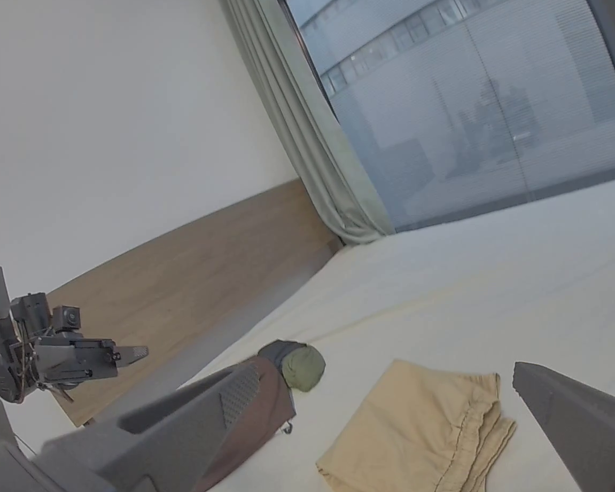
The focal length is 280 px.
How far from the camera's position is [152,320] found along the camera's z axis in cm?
96.7

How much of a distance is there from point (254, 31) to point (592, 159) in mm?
1812

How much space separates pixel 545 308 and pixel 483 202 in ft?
2.95

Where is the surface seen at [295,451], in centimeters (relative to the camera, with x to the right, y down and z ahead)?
(-4.1, 37.6, 45.9)

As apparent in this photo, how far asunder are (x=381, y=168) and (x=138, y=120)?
1.19m

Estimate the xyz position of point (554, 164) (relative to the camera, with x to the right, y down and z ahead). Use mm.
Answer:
(1040, -351, 847)

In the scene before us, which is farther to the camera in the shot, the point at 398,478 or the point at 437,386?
the point at 437,386

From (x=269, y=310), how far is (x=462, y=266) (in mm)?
839

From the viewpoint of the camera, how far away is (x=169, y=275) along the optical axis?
1.04 m

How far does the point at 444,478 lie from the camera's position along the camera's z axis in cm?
23.8

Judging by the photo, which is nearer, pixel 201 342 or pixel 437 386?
pixel 437 386

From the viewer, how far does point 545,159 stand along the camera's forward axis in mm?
868

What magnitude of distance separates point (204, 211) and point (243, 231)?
0.19 m

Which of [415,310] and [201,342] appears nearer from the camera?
[415,310]

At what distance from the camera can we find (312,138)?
1374 mm

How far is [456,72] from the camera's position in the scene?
0.97 meters

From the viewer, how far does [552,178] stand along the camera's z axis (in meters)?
0.88

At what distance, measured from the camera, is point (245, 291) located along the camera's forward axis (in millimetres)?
1207

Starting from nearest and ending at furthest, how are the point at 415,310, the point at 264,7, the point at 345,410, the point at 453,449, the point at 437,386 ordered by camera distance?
the point at 453,449 → the point at 437,386 → the point at 345,410 → the point at 415,310 → the point at 264,7

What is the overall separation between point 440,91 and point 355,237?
848 millimetres

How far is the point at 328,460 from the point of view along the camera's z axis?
36.3 centimetres

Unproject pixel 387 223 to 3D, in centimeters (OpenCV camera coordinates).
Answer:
(41.6, -12.1, 142.8)

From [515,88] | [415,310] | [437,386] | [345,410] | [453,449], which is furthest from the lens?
[515,88]
